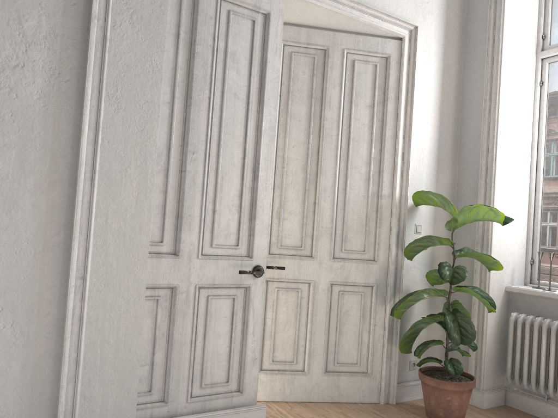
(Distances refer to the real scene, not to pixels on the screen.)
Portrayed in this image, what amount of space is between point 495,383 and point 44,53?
3841mm

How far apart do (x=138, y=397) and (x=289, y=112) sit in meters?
2.19

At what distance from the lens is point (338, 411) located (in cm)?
345

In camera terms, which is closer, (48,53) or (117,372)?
(48,53)

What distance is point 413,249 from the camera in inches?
143

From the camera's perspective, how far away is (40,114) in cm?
242

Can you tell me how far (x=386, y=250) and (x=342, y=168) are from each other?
2.34 ft

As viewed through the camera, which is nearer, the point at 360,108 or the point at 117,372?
the point at 117,372

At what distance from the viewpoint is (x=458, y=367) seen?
130 inches

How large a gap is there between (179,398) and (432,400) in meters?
1.76

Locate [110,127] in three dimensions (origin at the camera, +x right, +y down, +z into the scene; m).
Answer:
(-0.91, -0.46, 2.60)

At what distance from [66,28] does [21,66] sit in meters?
0.30

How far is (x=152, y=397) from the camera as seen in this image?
277 centimetres

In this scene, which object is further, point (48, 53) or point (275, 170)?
point (275, 170)

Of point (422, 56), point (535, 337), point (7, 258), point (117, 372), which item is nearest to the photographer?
point (7, 258)

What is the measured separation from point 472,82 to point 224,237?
2.53 m

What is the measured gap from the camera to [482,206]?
3280 millimetres

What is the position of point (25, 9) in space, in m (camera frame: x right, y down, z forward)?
(-1.25, -1.01, 2.38)

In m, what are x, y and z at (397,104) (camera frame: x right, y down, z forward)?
(0.92, -0.84, 3.74)

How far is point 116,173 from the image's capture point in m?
2.62

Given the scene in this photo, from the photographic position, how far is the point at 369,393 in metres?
3.65

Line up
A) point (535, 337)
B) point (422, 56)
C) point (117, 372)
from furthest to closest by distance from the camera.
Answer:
point (422, 56), point (535, 337), point (117, 372)

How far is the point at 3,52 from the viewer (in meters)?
2.34
